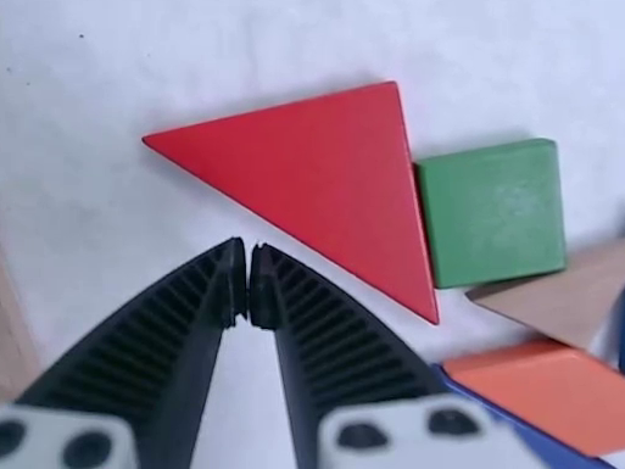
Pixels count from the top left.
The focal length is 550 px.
Question: please estimate depth for the red triangle seen at <318, 171>
A rough figure will do.
Answer: 16 centimeters.

Question: Please compute the straight-line distance between the red triangle seen at <318, 171> and the green square seen at <491, 211>. A rough figure will do.
Answer: 5 centimeters.

Question: the depth at the green square seen at <491, 211>? A rough figure will do.
Answer: 15 centimeters.

Question: I'm about to grab the green square seen at <491, 211>. How wide is it? A rough figure will do.
Answer: 4 centimeters.

